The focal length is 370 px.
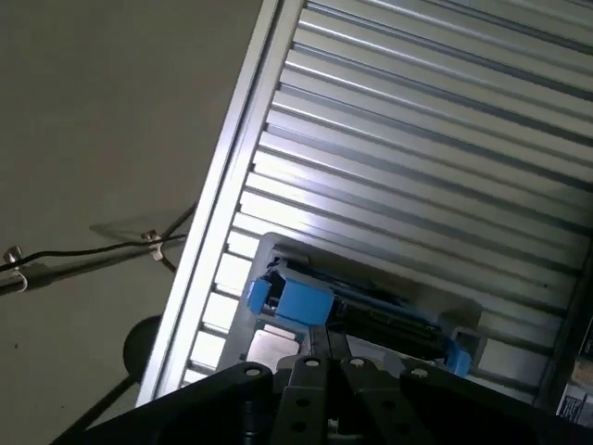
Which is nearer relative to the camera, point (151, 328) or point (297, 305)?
point (297, 305)

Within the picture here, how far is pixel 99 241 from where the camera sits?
115.3cm

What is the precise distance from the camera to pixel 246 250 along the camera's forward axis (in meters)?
0.349

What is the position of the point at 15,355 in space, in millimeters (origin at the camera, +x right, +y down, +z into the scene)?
(-898, 409, 1160)

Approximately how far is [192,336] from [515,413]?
0.305 m

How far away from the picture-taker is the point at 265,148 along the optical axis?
0.350 meters

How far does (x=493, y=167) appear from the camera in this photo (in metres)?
0.344

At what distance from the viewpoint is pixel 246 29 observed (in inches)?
44.80

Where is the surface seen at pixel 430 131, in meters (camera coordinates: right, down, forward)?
(0.127, -0.091, 0.344)

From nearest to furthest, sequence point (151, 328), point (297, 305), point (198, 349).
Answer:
point (297, 305)
point (198, 349)
point (151, 328)

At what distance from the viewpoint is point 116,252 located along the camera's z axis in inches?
45.33

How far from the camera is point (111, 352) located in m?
1.154

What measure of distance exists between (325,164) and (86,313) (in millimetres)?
1115

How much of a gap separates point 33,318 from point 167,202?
0.570 metres

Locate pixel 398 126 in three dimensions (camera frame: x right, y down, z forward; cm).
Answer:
(9.7, -9.5, 34.5)

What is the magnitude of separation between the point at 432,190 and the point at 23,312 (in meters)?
1.324

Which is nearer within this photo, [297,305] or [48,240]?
[297,305]

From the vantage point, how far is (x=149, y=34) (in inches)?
45.15

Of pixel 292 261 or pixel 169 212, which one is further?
pixel 169 212

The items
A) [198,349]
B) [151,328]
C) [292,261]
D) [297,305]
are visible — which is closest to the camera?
[297,305]

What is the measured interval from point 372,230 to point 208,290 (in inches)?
6.52

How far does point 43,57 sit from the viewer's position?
3.806ft

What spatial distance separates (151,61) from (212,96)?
227 mm
